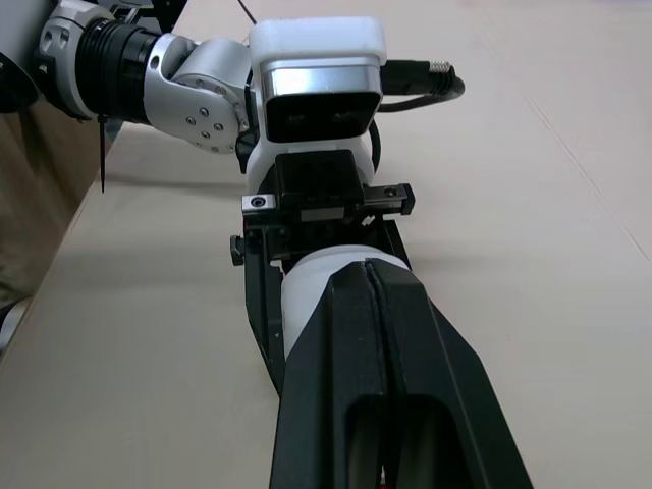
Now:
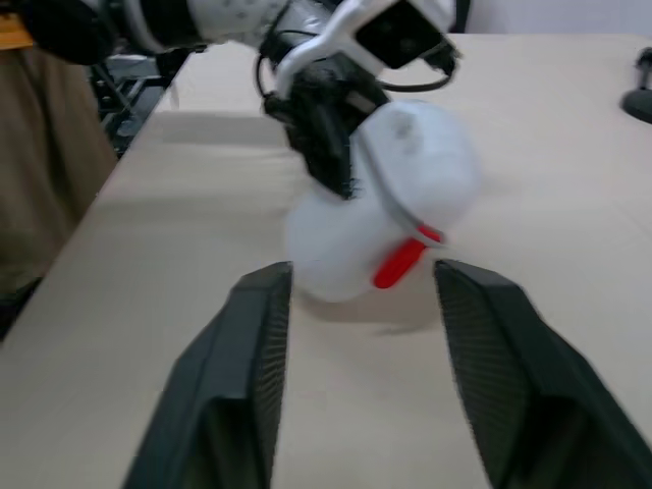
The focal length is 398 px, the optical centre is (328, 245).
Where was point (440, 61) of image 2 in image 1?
moved
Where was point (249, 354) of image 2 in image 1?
on the gripper
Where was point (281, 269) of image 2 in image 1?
on the gripper
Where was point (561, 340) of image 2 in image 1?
on the gripper
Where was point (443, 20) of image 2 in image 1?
moved
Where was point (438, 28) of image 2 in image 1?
moved
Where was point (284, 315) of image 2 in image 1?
on the gripper
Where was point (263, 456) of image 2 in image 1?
on the gripper
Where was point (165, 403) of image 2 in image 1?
on the gripper
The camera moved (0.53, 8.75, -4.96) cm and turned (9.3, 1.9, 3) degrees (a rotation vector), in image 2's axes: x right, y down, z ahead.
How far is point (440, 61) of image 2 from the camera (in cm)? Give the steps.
Same point in image 1: it moved, so can't triangulate
Depth ≈ 23.2 cm
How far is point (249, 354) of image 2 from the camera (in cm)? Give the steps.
Same point in image 1: it moves with the camera, so can't triangulate
Depth ≈ 6.3 cm
